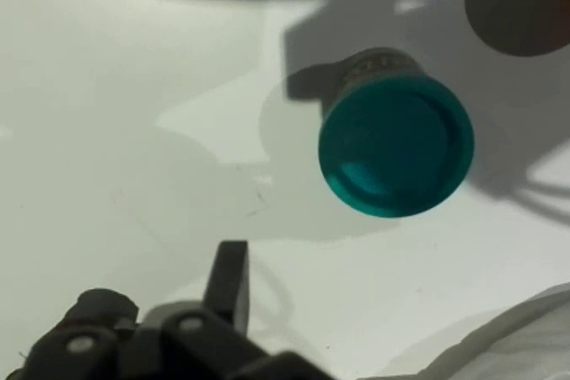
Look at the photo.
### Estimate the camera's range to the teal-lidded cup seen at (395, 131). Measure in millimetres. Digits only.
205

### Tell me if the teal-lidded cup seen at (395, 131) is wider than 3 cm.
yes

